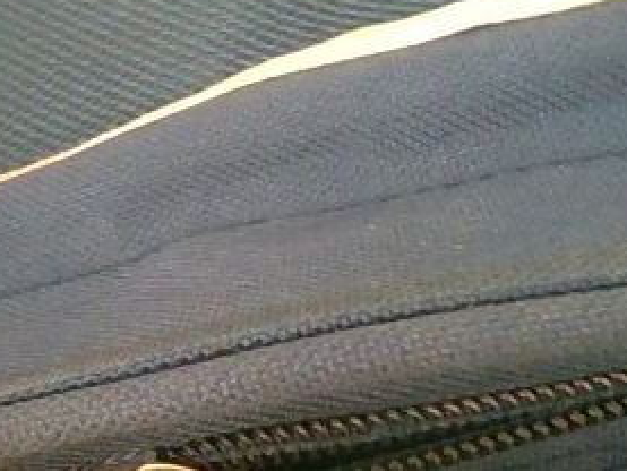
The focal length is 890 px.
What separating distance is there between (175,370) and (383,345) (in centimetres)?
2.0

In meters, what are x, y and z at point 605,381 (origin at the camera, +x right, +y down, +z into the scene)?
(0.027, 0.014, 0.090)

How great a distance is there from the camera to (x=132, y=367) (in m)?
0.088

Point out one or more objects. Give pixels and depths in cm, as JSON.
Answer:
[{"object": "zip", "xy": [562, 415], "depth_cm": 9.4}]

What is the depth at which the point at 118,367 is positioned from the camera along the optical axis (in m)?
0.088

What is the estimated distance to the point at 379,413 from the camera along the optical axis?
0.293 ft

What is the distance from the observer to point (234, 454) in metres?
0.087

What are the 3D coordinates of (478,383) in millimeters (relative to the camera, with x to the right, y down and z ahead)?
(15, 14, 88)

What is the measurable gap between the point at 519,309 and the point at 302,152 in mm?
35

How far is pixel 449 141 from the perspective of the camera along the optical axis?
0.357ft

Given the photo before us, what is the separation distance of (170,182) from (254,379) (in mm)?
35

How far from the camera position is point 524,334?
8.8cm

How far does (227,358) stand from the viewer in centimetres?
8.8

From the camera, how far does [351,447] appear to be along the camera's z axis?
0.095m

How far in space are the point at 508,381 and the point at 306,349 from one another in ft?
0.062
